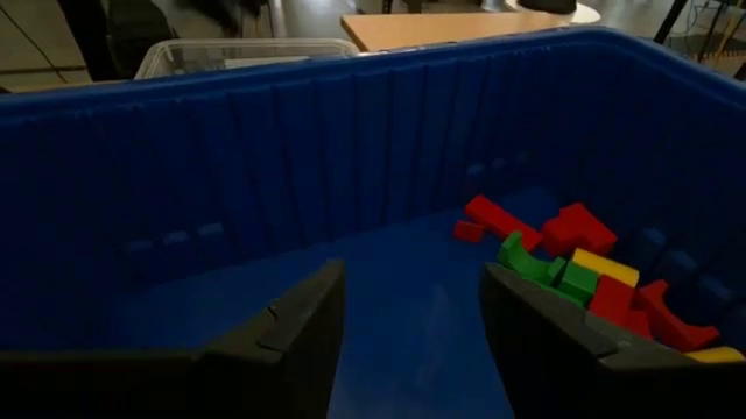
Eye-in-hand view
### Pushing the long red block at [688, 338] from its left side in the image, would it travel toward the middle or the edge of the photo?
the edge

### Sweeping a ruler's edge bottom-to-top across the picture, which object does it meet first, the long red block at [688, 338] or the yellow block at [625, 274]?
the long red block

### Should a planner that only sees the right half of the picture be able to grasp the long red block at [688, 338]?
yes

### If the photo were read like a map with north at the top, which of the yellow block at [625, 274] or the long red block at [688, 338] would be further north?
the yellow block

